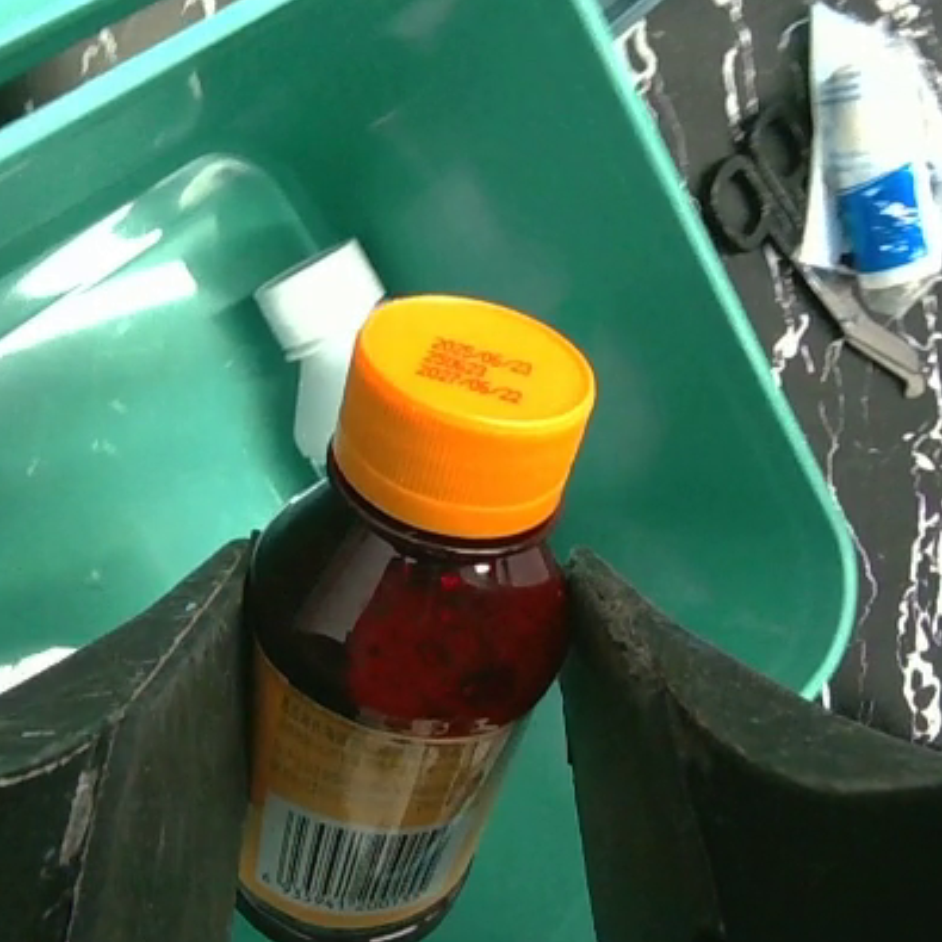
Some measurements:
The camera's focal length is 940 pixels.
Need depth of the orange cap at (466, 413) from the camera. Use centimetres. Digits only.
9.8
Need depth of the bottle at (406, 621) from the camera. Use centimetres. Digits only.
11.0
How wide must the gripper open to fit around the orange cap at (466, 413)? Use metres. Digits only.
0.026
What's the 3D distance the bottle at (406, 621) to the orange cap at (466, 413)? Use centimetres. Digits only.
2.7
